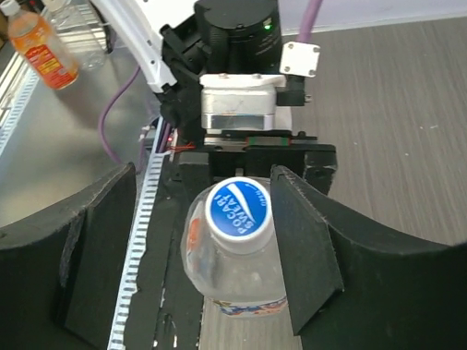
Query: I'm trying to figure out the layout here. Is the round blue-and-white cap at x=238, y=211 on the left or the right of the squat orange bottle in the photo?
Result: Right.
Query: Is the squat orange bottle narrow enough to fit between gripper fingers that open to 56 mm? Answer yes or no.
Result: No.
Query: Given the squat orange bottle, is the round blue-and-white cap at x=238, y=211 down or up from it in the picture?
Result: Down.
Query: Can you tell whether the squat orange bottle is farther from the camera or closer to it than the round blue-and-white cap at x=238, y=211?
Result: Farther.
